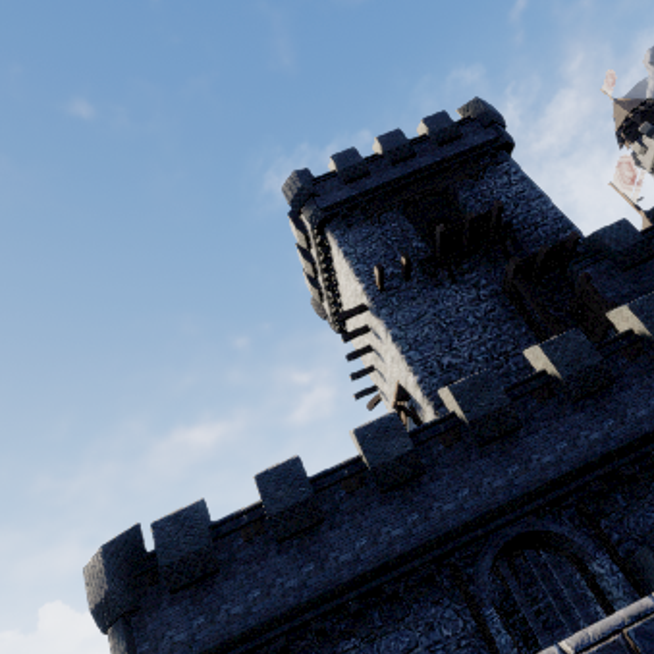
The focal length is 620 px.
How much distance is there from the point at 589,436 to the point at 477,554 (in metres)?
4.41

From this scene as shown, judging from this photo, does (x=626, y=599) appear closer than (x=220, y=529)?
Yes

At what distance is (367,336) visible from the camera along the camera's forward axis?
99.9 ft

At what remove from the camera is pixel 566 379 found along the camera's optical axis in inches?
698

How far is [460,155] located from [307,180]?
756 centimetres

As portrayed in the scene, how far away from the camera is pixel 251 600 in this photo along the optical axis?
1630 cm

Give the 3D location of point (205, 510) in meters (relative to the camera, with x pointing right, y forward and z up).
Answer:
(-3.43, 17.90, -5.08)

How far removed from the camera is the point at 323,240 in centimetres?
2964

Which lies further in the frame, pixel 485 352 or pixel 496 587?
pixel 496 587

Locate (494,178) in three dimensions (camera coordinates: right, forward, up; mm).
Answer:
(8057, 29218, 7215)

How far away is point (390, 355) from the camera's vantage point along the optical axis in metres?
26.8

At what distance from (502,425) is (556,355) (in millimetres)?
2670

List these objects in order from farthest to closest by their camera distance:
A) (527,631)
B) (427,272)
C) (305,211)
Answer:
(527,631) > (305,211) > (427,272)

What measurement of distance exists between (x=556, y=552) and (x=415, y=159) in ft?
62.0

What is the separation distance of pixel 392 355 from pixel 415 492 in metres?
9.83

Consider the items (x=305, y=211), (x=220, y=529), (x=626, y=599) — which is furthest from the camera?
(x=305, y=211)

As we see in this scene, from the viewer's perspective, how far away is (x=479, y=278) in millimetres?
26408

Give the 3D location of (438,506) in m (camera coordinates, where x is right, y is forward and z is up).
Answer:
(2.96, 16.89, -4.66)

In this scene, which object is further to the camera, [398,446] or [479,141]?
[479,141]

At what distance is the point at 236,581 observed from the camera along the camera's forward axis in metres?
16.6

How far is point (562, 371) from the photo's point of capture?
17.8 metres

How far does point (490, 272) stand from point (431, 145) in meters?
7.92

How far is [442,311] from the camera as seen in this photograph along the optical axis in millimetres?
25816
